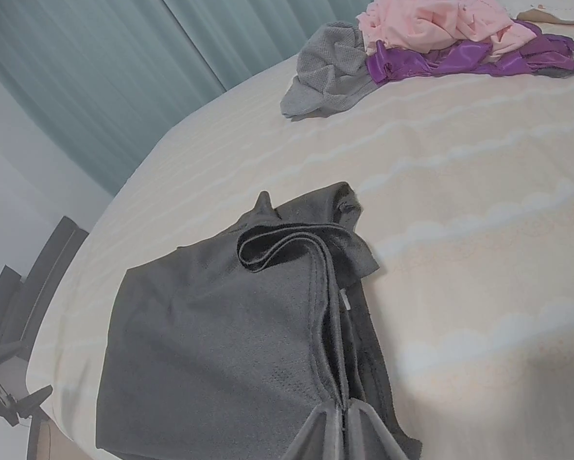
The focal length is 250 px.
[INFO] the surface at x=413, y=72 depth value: 13 inches
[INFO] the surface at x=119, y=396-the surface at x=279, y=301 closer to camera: the surface at x=279, y=301
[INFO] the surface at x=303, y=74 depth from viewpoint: 14 inches
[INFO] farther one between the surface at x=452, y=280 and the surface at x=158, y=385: the surface at x=158, y=385
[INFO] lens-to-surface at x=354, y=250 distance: 6 inches
